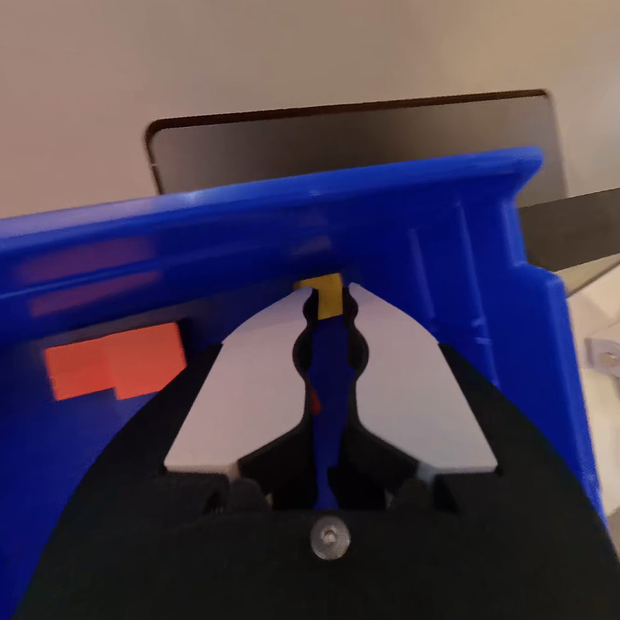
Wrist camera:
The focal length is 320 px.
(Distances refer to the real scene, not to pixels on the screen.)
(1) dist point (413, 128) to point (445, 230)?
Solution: It comes to 10.6 centimetres.
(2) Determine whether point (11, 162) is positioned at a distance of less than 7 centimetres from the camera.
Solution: no
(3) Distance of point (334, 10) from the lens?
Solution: About 17.4 centimetres from the camera.
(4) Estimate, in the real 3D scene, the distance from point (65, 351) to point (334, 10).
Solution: About 20.9 centimetres apart.
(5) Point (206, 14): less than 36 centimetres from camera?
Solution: yes
